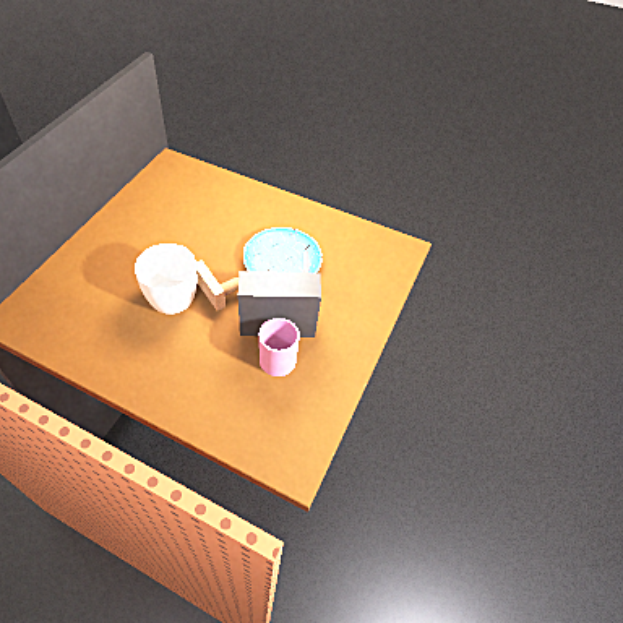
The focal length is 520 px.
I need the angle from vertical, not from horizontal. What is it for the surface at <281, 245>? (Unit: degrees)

~87 degrees

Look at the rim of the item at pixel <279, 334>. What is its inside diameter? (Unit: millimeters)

~71 mm

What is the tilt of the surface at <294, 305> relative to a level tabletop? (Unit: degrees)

~89 degrees

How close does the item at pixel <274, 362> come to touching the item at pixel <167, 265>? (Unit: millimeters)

~190 mm

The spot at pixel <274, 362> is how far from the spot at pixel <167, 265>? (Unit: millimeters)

~360 mm

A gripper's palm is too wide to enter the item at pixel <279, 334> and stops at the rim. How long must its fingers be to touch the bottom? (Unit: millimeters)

~93 mm

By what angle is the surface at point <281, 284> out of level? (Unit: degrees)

~0 degrees

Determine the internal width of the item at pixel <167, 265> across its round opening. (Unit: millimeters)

~124 mm

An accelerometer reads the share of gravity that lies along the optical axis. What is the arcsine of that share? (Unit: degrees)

~53 degrees

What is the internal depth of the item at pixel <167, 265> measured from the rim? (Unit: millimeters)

~106 mm

